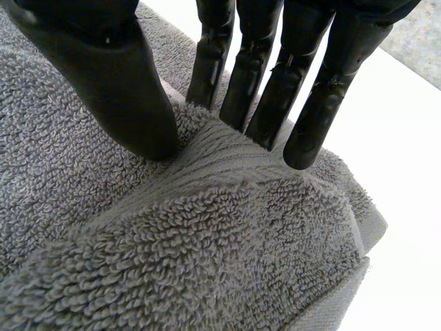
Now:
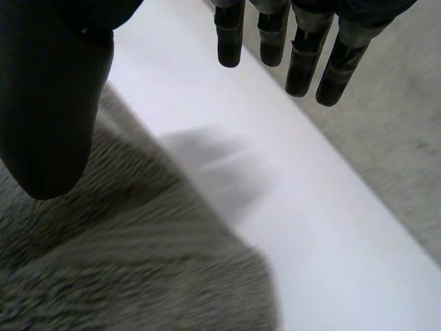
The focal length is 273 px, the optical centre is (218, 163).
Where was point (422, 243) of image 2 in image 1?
out of view
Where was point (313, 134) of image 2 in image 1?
[381, 58]
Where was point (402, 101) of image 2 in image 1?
out of view
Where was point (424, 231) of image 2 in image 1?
out of view
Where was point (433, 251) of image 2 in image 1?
out of view
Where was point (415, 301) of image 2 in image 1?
out of view
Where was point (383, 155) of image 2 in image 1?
out of view
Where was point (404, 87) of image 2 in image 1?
out of view
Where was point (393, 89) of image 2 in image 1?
out of view
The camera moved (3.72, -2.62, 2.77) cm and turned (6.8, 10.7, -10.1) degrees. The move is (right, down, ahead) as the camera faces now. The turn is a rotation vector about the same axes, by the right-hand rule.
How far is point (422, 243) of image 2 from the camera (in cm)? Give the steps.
Same point in image 1: out of view, so can't triangulate
Depth ~ 46.3 cm
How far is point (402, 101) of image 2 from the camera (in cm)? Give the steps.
Same point in image 1: out of view, so can't triangulate
Depth ~ 43.5 cm
